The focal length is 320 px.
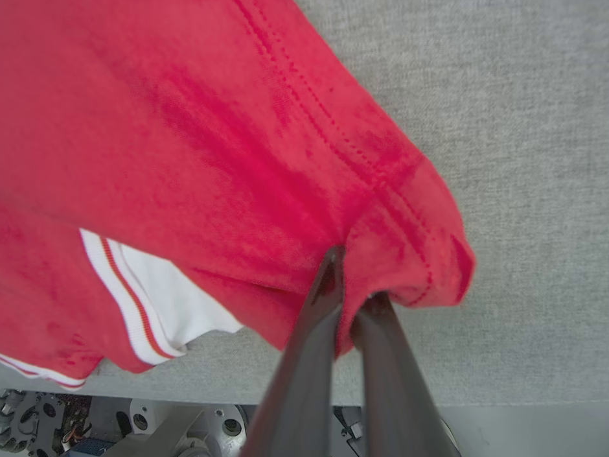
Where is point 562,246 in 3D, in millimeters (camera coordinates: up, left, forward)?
(-7, -95, 107)

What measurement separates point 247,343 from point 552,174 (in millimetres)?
141

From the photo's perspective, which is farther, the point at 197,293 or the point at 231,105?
the point at 197,293

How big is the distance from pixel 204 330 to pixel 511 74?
154 millimetres

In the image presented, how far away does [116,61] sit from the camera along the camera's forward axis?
11.1 cm

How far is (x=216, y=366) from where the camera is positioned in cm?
15.8

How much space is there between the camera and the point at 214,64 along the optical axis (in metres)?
0.105

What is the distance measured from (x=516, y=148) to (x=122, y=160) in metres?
0.135

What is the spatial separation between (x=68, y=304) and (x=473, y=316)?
0.568 feet

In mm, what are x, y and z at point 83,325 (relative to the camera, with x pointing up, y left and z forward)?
(-43, 98, 148)

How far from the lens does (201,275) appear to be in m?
0.127

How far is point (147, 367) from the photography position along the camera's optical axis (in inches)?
6.12

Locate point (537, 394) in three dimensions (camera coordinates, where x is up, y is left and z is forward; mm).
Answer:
(-73, -101, 128)

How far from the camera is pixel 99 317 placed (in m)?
0.146

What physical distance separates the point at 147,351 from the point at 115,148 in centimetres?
9.0

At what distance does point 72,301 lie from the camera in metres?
0.146

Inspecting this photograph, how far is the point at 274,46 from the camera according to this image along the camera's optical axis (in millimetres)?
102

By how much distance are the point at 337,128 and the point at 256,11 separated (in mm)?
45

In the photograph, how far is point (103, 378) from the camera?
178mm

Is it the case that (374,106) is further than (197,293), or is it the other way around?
(197,293)
